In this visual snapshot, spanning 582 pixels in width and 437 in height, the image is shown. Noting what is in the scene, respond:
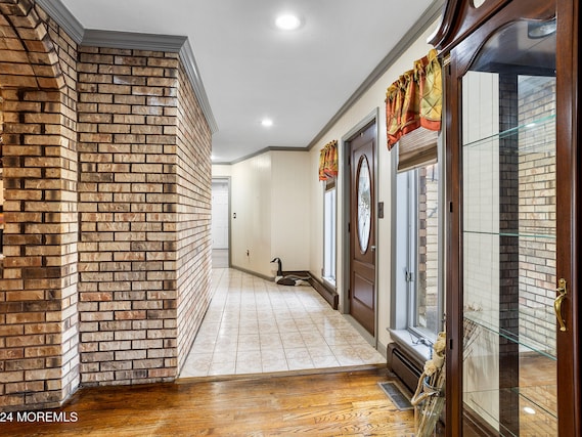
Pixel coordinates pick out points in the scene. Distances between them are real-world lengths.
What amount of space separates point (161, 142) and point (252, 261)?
475 cm

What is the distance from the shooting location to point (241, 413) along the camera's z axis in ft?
7.05

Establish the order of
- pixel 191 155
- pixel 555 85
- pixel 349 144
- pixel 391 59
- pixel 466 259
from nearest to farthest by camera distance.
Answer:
pixel 555 85
pixel 466 259
pixel 391 59
pixel 191 155
pixel 349 144

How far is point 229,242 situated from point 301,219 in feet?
7.49

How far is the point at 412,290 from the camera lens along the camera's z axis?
2.74m

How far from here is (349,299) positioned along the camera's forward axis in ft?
13.7

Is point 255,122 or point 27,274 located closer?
point 27,274

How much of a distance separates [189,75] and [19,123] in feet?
4.30

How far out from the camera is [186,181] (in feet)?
10.1

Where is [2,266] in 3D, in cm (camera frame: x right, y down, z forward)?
(-186, 31, 222)

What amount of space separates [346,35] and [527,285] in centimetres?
207

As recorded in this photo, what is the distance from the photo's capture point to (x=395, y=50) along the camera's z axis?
99.9 inches

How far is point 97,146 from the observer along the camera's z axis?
8.26 feet

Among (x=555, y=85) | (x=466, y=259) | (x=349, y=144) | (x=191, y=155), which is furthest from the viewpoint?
(x=349, y=144)

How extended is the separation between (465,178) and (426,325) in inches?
69.6

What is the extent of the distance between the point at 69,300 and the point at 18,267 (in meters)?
0.36

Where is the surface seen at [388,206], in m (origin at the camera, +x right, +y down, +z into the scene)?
(0.84, -0.11, 2.85)

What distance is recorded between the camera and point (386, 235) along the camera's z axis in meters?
2.91

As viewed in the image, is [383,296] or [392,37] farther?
[383,296]

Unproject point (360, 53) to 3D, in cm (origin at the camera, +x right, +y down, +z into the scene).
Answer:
(57, -134, 268)

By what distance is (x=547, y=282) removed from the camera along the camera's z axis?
3.31 ft

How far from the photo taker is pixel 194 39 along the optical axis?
256cm

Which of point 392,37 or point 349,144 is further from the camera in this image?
point 349,144
